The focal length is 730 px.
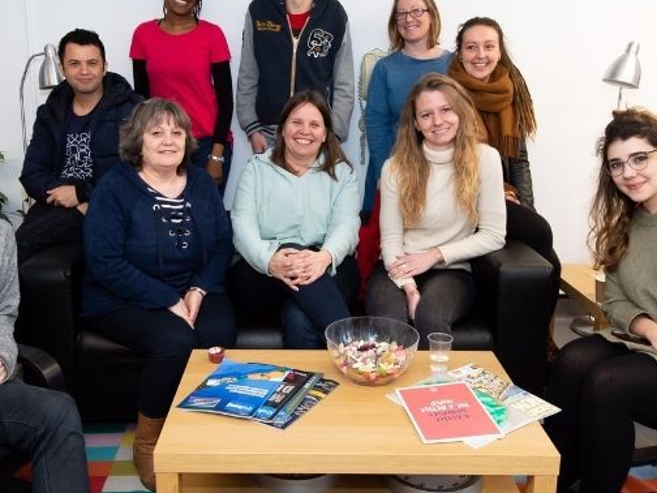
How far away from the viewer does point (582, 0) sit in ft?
11.6

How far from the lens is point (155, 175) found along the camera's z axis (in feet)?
8.02

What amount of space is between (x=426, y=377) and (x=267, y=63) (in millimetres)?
1768

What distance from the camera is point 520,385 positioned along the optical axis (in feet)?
8.36

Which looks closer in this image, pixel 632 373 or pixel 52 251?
pixel 632 373

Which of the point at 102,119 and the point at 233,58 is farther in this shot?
the point at 233,58

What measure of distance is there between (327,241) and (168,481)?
4.04ft

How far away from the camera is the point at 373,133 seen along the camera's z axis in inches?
124

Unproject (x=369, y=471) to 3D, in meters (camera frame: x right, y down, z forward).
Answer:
(0.09, 0.48, 1.57)

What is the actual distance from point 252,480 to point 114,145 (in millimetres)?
1544

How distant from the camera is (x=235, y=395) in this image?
5.82 ft

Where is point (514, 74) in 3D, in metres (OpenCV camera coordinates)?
(0.76, -0.70, 3.04)

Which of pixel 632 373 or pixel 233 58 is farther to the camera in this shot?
pixel 233 58

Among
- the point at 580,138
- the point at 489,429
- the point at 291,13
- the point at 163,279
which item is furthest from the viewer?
the point at 580,138

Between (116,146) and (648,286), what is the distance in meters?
1.96

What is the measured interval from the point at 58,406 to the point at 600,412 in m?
1.35

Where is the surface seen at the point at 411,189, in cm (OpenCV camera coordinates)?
(29, -20, 262)

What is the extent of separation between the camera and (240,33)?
351 cm

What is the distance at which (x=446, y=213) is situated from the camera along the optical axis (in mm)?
2655

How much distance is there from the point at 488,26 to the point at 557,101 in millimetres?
880

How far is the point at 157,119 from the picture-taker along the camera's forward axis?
7.75 feet

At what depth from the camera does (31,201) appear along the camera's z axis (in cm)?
361

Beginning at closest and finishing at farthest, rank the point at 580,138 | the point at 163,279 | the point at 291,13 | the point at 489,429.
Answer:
the point at 489,429, the point at 163,279, the point at 291,13, the point at 580,138
